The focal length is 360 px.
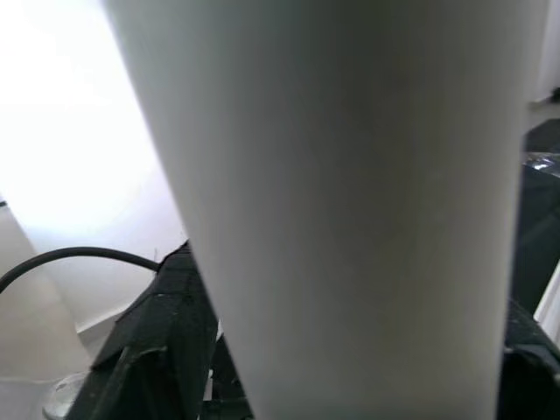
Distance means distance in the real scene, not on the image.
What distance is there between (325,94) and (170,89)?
2.2 centimetres

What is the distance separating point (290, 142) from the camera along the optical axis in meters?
0.045

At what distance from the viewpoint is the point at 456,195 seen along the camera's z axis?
4.7 cm

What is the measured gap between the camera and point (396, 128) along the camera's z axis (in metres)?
0.042

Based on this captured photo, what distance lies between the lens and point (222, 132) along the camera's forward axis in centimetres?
4.8

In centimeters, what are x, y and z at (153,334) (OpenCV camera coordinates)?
(-2.2, 2.2, 6.2)

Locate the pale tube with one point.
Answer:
(350, 201)

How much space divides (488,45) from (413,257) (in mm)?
27

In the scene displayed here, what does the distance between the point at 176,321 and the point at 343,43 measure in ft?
0.174

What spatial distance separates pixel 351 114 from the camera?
0.139 feet

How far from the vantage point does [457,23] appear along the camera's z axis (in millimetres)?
38

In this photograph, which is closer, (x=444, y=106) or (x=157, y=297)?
(x=444, y=106)

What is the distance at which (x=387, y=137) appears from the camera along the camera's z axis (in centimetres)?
4.3

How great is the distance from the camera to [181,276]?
0.236 ft

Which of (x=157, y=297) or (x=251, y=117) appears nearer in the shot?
(x=251, y=117)

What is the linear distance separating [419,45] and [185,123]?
0.103 feet

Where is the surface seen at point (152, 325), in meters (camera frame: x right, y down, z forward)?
(-0.023, 0.021, 0.063)
